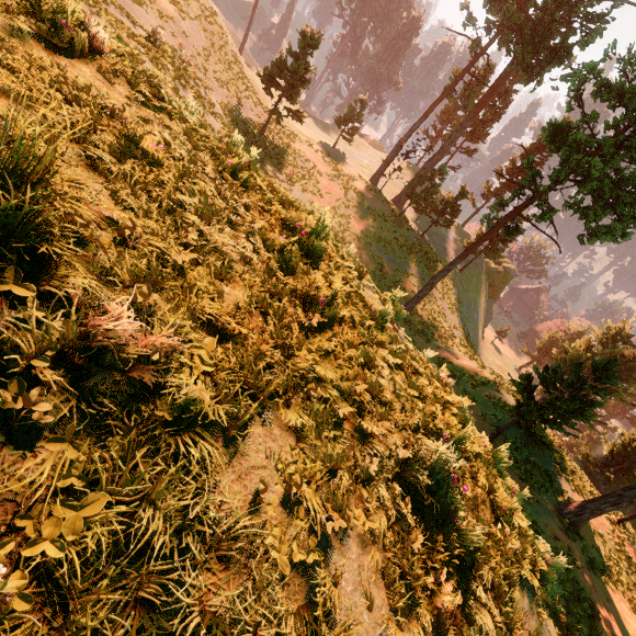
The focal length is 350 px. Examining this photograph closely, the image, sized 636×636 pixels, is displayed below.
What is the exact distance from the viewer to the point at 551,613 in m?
7.39

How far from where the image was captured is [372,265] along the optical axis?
2896 cm

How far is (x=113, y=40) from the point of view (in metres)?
4.03

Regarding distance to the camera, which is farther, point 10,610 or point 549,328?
point 549,328

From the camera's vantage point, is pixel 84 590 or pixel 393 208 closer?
pixel 84 590

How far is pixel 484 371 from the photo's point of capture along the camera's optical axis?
2384 centimetres

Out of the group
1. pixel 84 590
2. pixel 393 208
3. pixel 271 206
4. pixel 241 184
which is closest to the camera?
pixel 84 590

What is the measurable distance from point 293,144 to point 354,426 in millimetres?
35775

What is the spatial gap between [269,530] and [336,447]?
3.36 ft

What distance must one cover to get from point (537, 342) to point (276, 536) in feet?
216

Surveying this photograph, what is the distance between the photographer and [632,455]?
2594 centimetres

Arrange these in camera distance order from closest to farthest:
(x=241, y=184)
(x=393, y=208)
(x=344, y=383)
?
(x=344, y=383)
(x=241, y=184)
(x=393, y=208)

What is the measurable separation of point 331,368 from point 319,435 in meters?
0.79

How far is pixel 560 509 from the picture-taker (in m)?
14.8

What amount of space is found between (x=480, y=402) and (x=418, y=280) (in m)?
14.4

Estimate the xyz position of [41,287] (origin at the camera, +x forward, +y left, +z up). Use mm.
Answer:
(1402, 1120, 122)

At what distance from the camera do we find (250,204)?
3750 mm

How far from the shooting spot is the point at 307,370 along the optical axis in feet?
9.43

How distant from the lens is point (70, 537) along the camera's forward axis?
1125 mm

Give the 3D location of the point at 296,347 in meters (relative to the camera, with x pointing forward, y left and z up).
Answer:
(2.74, 0.17, -0.23)

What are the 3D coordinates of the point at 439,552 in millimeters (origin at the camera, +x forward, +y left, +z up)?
(3193, -1099, -2126)

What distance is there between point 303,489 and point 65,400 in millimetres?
1250

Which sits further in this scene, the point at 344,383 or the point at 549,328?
the point at 549,328
